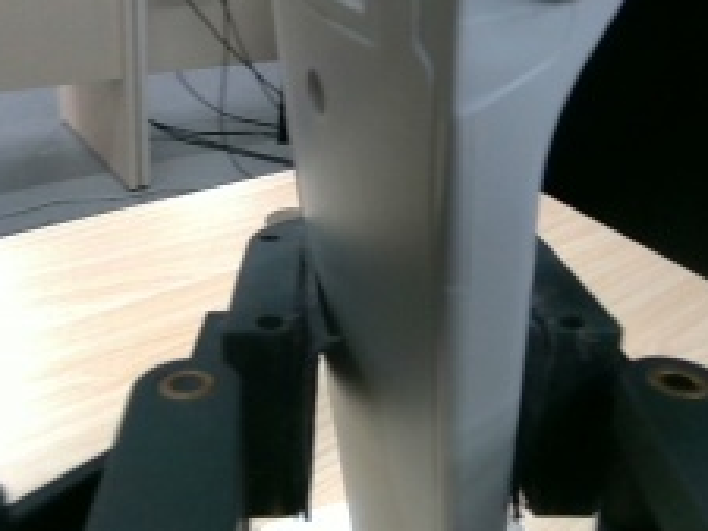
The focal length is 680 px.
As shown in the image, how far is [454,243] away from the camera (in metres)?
0.059

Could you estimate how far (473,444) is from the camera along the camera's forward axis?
0.073 m

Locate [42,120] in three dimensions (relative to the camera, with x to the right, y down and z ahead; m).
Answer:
(-1.028, -0.478, 2.185)

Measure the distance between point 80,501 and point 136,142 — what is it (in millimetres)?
1859

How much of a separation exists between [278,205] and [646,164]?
0.905 meters

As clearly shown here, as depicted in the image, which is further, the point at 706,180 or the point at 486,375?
the point at 706,180

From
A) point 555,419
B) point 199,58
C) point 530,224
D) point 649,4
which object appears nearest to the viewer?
point 530,224

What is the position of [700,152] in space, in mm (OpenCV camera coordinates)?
(595, -196, 1178)

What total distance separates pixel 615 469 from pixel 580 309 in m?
0.018

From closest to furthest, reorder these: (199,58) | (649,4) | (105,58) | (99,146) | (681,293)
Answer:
(681,293) → (649,4) → (105,58) → (199,58) → (99,146)

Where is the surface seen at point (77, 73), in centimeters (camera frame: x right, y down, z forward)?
(-67.6, -46.9, 161.3)

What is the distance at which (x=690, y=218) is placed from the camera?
4.009ft

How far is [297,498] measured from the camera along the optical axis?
0.083 m

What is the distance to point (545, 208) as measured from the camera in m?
0.651

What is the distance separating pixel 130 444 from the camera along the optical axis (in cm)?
6.1

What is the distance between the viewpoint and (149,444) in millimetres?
61

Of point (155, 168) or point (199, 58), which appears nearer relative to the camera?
point (199, 58)

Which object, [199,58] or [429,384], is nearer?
[429,384]

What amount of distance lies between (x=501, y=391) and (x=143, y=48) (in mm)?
1761

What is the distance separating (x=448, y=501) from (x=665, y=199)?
1303mm

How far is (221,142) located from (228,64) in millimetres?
365

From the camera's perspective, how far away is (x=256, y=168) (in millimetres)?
2052

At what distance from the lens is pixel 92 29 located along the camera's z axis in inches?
61.91
